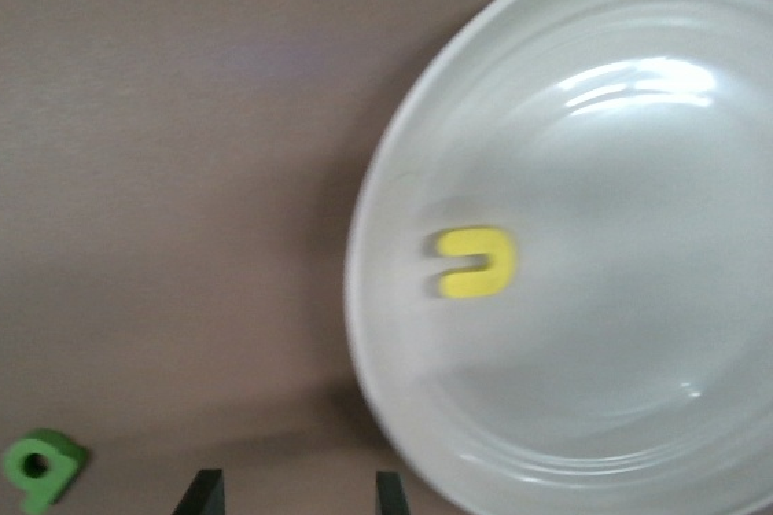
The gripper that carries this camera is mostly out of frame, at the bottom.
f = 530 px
[request] Looking at the image, how far left or right of the fingertips is the beige plate at <663, 429>? Measure in metres.
[reply] From here, 0.137 meters right.
[request] How far in front of the end effector tip, along its axis, is the beige plate at <663, 429>? Measure in metres.
[reply] Roughly 0.039 meters.
